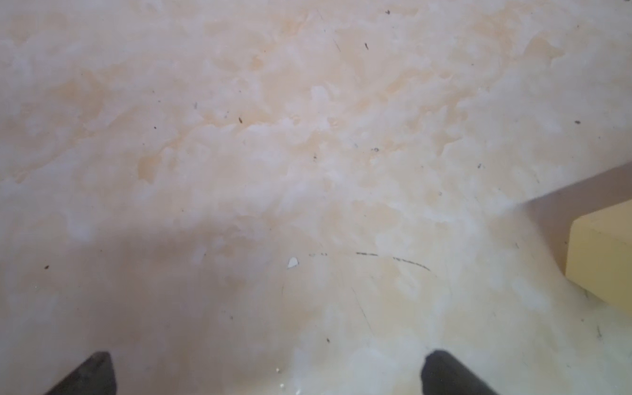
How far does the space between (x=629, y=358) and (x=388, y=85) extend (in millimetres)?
221

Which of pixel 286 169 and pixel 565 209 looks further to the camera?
pixel 565 209

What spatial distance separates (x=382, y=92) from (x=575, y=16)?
0.23 meters

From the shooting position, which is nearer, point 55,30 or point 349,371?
point 349,371

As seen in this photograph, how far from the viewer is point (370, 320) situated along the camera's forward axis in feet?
0.64

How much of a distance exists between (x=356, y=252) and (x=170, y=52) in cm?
19.9

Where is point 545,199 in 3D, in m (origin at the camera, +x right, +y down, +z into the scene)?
(0.160, 0.001, 0.256)

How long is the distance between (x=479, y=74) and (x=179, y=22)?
10.03 inches

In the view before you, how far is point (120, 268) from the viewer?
0.570 ft

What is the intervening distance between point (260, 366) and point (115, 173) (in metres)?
0.14

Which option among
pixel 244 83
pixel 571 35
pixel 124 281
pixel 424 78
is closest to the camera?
pixel 124 281

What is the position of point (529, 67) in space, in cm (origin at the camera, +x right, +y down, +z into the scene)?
(18.2, -10.7, 30.7)

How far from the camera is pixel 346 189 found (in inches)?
8.84

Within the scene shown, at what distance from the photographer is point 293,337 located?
0.599ft

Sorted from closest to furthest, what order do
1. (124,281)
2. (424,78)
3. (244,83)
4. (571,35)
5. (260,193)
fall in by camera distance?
(124,281) → (260,193) → (244,83) → (424,78) → (571,35)

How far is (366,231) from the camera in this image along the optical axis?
0.22m

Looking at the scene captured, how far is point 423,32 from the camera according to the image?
0.981ft

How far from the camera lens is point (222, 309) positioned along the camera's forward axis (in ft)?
0.59

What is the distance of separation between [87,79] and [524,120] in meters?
0.34

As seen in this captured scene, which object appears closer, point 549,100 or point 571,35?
point 549,100

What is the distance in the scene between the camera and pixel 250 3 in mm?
272

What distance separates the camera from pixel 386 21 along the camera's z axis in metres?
0.30

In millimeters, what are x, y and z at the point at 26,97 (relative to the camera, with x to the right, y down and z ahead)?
(-205, -66, 197)
